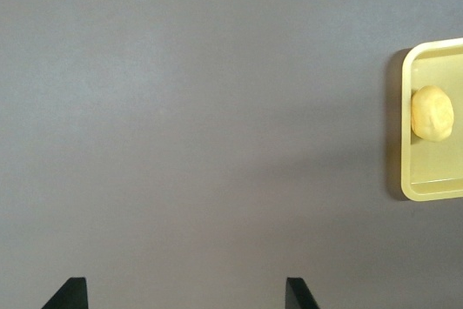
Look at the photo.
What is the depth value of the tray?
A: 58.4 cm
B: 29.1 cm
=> A
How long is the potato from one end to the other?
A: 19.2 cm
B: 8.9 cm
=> B
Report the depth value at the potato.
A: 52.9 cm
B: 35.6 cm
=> A
